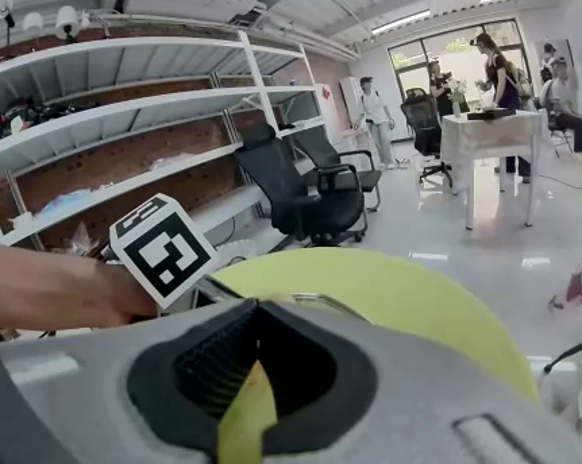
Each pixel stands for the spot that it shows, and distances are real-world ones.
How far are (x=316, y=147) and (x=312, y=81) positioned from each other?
104.8 centimetres

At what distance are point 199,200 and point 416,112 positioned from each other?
274.6 centimetres

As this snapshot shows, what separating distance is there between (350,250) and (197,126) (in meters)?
1.941

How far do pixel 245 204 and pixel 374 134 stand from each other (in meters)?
2.964

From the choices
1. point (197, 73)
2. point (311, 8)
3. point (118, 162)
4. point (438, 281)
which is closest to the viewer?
point (438, 281)

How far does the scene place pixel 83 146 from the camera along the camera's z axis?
0.928 m

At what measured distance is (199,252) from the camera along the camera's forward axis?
16.3cm

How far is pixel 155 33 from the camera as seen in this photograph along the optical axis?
112.2 centimetres

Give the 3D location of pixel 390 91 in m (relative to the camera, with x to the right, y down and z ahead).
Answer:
(2.765, -3.531, 4.418)

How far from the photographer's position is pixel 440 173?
8.059ft

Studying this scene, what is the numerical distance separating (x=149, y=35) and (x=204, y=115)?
1.017m

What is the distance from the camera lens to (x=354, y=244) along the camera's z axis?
1.704 meters

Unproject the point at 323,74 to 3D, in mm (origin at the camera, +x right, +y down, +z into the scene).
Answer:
(793, -3222, 3531)

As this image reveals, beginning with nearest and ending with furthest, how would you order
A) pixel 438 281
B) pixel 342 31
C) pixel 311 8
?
pixel 438 281 → pixel 311 8 → pixel 342 31

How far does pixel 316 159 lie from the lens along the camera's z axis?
5.591ft

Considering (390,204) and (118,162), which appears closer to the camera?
(118,162)

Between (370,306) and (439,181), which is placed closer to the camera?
(370,306)

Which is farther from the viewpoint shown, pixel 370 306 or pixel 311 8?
pixel 311 8

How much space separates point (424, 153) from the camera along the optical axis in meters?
2.232

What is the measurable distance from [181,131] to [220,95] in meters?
0.658

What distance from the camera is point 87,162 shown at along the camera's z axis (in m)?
1.015

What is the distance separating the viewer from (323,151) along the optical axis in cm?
183.2

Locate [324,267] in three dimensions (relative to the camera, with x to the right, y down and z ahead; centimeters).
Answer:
(6.5, 6.9, 40.2)
